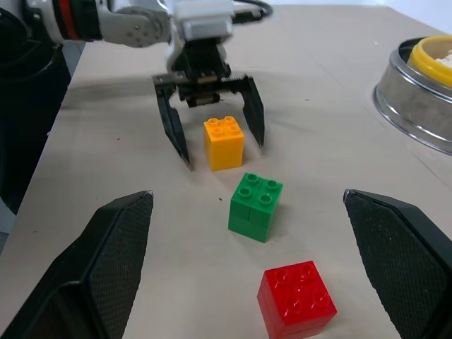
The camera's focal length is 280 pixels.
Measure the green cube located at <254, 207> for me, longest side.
About 1.8 in.
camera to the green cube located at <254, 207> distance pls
About 7.6 in.
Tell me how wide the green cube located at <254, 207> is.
About 1.2 in.
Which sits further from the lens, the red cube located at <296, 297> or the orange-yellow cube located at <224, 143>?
The orange-yellow cube.
